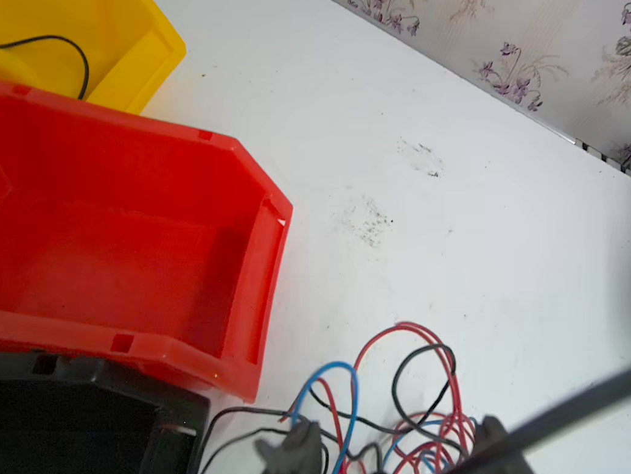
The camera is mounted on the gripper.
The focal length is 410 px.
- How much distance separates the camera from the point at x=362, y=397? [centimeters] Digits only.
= 26.5
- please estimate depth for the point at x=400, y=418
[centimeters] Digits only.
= 26.2
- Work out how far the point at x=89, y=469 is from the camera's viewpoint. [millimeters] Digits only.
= 229
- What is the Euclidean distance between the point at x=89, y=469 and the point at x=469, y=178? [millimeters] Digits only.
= 337
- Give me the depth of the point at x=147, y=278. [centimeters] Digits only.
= 28.0
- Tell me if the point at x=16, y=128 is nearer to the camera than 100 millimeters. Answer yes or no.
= no
